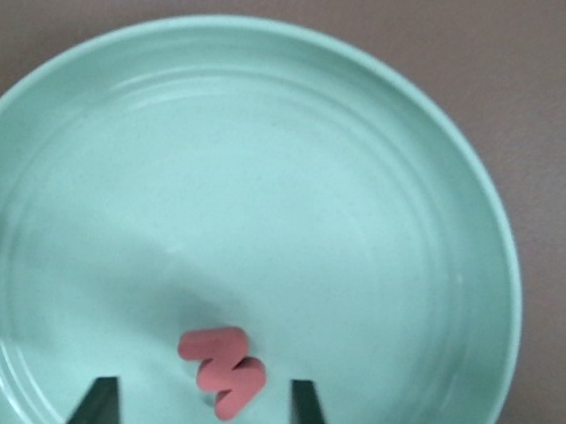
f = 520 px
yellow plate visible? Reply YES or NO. NO
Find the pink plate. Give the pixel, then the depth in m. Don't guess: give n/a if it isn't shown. n/a
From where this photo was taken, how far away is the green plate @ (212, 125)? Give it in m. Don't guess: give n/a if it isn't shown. Roughly 0.174 metres
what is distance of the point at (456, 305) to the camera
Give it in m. Roughly 0.186 metres
